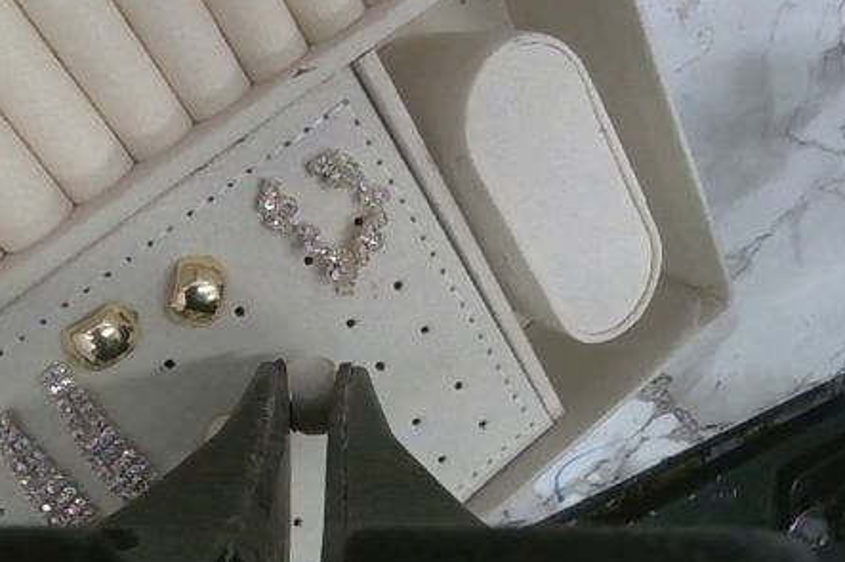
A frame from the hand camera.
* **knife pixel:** not in view
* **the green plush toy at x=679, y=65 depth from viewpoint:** no green plush toy in view
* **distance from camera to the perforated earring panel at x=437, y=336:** 171 millimetres
